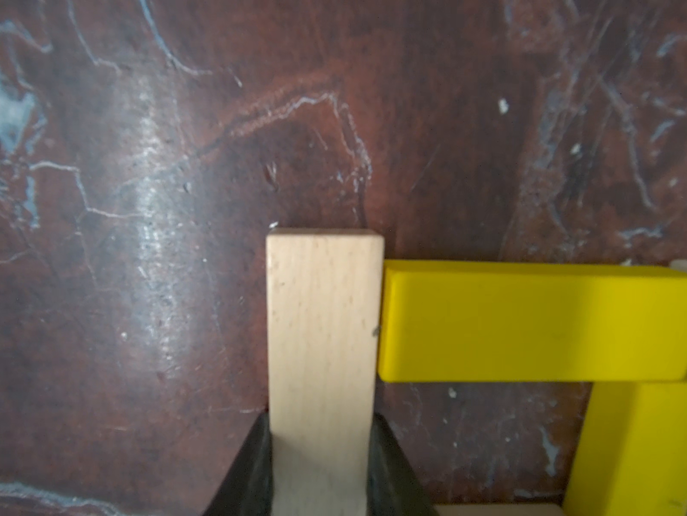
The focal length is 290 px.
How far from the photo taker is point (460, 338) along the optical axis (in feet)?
0.27

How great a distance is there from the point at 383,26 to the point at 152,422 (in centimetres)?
12.9

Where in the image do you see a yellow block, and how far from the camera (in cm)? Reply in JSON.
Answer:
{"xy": [540, 321], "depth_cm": 8.4}

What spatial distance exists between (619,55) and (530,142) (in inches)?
1.19

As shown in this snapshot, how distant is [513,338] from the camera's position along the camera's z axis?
0.08m

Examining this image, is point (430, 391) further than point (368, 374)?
Yes

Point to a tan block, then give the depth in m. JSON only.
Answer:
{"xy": [323, 312], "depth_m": 0.075}

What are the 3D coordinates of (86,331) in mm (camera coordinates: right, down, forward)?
(-77, 21, 81)

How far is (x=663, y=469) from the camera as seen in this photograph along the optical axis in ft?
0.33

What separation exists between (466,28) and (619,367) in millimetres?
98

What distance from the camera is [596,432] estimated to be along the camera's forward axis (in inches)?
4.19

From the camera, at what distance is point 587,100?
8.8 cm

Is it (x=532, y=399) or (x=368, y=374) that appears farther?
(x=532, y=399)

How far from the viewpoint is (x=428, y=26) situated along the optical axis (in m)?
0.08

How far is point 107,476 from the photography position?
0.301 feet

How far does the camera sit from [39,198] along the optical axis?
0.234 feet

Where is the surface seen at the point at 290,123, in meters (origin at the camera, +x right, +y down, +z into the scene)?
(-0.015, -0.034, 0.077)

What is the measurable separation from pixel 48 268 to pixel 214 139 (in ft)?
0.19
